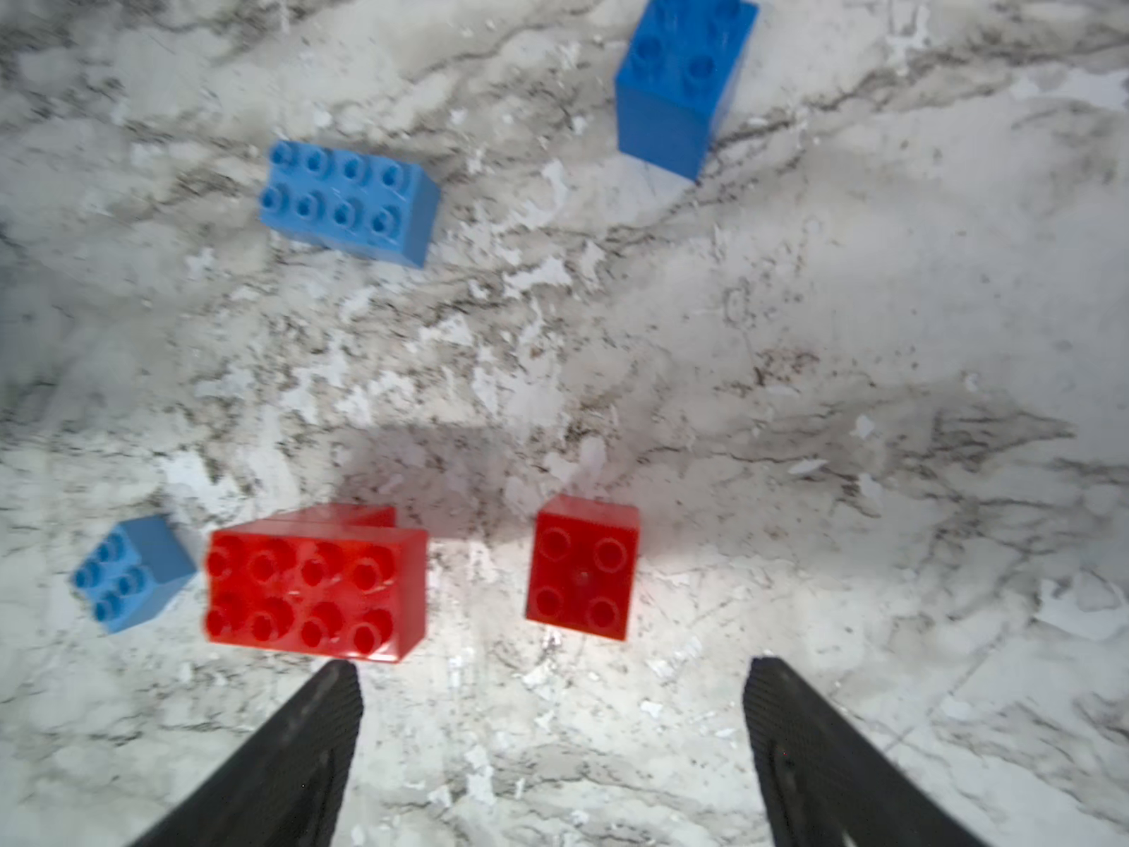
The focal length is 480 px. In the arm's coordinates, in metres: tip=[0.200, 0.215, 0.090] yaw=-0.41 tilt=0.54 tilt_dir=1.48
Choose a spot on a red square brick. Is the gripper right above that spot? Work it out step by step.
Red square brick: at (582, 565)
Spot straight below the gripper: (572, 613)
Gap right in the image ≈ 0.003 m
Gap up in the image ≈ 0.014 m
Image right, in the arm's axes = (cos(yaw), sin(yaw)) = (cos(-0.41), sin(-0.41)) = (0.917, -0.399)
Image up, in the arm's axes = (-sin(yaw), cos(yaw)) = (0.399, 0.917)
Move = gap right × image right + gap up × image up = 0.003 × (0.917, -0.399) + 0.014 × (0.399, 0.917) = (0.008, 0.012) m
New position = tip + move = (0.200, 0.215) + (0.008, 0.012) = (0.208, 0.227) m
Length of the move = √(0.008² + 0.012²) = 0.014 m
Lined up (within 0.02 m)? 0.014 < 0.02, so yes
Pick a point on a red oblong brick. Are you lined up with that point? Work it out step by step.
Red oblong brick: at (313, 591)
Spot straight below the gripper: (572, 613)
Gap right in the image ≈ -0.072 m
Gap up in the image ≈ 0.007 m
Image right, in the arm's axes = (cos(yaw), sin(yaw)) = (cos(-0.41), sin(-0.41)) = (0.917, -0.399)
Image up, in the arm's axes = (-sin(yaw), cos(yaw)) = (0.399, 0.917)
Move = gap right × image right + gap up × image up = -0.072 × (0.917, -0.399) + 0.007 × (0.399, 0.917) = (-0.063, 0.035) m
New position = tip + move = (0.200, 0.215) + (-0.063, 0.035) = (0.137, 0.250) m
Length of the move = √((-0.063)² + 0.035²) = 0.072 m
Lined up (within 0.02 m)? 0.072 ≥ 0.02, so no
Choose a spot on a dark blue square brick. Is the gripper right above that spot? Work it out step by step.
Dark blue square brick: at (684, 80)
Spot straight below the gripper: (572, 613)
Gap right in the image ≈ 0.032 m
Gap up in the image ≈ 0.145 m
Image right, in the arm's axes = (cos(yaw), sin(yaw)) = (cos(-0.41), sin(-0.41)) = (0.917, -0.399)
Image up, in the arm's axes = (-sin(yaw), cos(yaw)) = (0.399, 0.917)
Move = gap right × image right + gap up × image up = 0.032 × (0.917, -0.399) + 0.145 × (0.399, 0.917) = (0.087, 0.120) m
New position = tip + move = (0.200, 0.215) + (0.087, 0.120) = (0.287, 0.335) m
Length of the move = √(0.087² + 0.120²) = 0.148 m
Lined up (within 0.02 m)? 0.148 ≥ 0.02, so no
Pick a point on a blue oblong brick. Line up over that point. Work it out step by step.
Blue oblong brick: at (348, 201)
Spot straight below the gripper: (572, 613)
Gap right in the image ≈ -0.086 m
Gap up in the image ≈ 0.130 m
Image right, in the arm's axes = (cos(yaw), sin(yaw)) = (cos(-0.41), sin(-0.41)) = (0.917, -0.399)
Image up, in the arm's axes = (-sin(yaw), cos(yaw)) = (0.399, 0.917)
Move = gap right × image right + gap up × image up = -0.086 × (0.917, -0.399) + 0.130 × (0.399, 0.917) = (-0.027, 0.154) m
New position = tip + move = (0.200, 0.215) + (-0.027, 0.154) = (0.173, 0.369) m
Length of the move = √((-0.027)² + 0.154²) = 0.156 m
Lined up before moving (within 0.02 m)? 0.156 ≥ 0.02, so no
